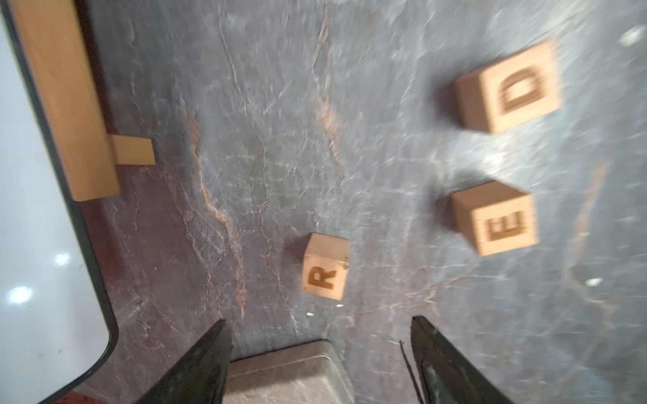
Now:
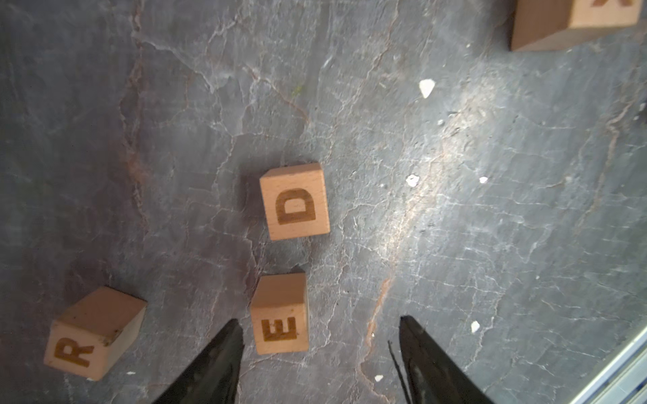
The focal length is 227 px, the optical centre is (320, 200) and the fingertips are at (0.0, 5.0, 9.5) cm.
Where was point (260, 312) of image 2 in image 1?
[483, 212]
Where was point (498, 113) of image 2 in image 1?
out of view
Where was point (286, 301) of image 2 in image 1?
[508, 197]
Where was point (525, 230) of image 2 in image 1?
out of view
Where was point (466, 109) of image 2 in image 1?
out of view
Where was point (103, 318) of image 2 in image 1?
[332, 250]
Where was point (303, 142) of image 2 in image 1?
[487, 40]
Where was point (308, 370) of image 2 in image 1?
[507, 282]
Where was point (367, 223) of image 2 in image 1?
[574, 106]
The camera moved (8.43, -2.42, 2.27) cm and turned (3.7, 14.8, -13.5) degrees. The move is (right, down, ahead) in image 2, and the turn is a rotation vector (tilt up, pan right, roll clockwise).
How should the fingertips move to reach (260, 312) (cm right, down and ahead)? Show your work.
Same point in image 1: (483, 212)
Lens distortion: small
Corrected for the turn = (483, 212) rotated by (-3.7, -14.8, 13.5) degrees = (400, 251)
Parallax in x = 400 - 260 = 140 px
Pixels from centre = 400 - 320 = 80 px
Depth = (focal length · move right - pixels from centre · move ahead) / parallax = (227 · 8.43 - 80 · 2.27) / 140 = (1913.61 - 181.6) / 140 = 1732.01 / 140 = 12.4 cm
Right of the camera ≈ -3.3 cm
Down from the camera ≈ 5.7 cm
Offset = (right, down, depth) - fingertips = (-3.3, 5.7, 12.4) - (0.0, 5.0, 9.5) = (-3.3, 0.7, 2.9) cm
Between the fingers? no
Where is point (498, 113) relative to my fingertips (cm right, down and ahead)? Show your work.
Same point in image 1: out of view, so can't triangulate
Estimated depth ≈ 13.1 cm
Right of the camera ≈ 10.3 cm
Down from the camera ≈ -4.7 cm
Offset = (right, down, depth) - fingertips = (10.3, -4.7, 13.1) - (0.0, 5.0, 9.5) = (10.3, -9.7, 3.6) cm
Between the fingers? no
